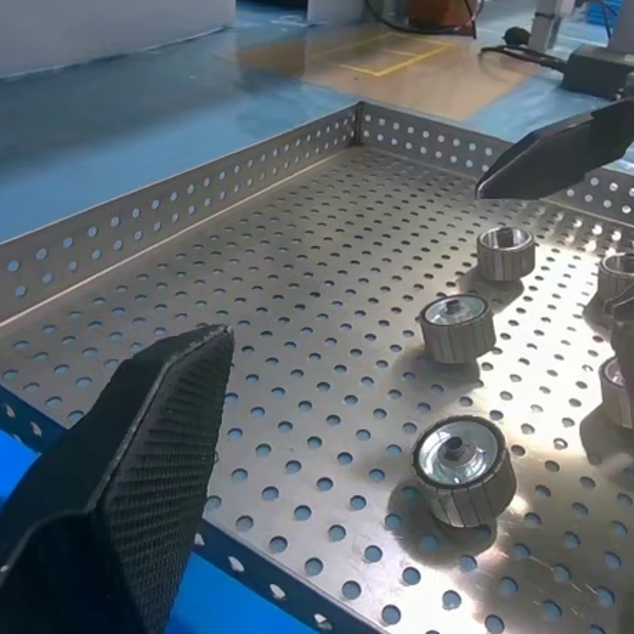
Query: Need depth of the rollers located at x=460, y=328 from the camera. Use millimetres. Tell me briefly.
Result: Measured from the camera, the rollers located at x=460, y=328 is 260mm away.
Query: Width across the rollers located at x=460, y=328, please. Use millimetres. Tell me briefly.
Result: The rollers located at x=460, y=328 measures 33mm across.
